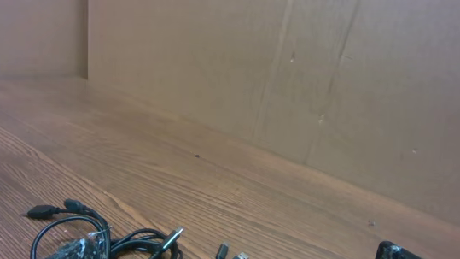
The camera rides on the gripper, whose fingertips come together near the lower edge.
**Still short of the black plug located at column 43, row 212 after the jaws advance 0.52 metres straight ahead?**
No.

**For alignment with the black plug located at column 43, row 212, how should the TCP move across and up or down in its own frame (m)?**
Left: 0.253 metres and down: 0.143 metres.

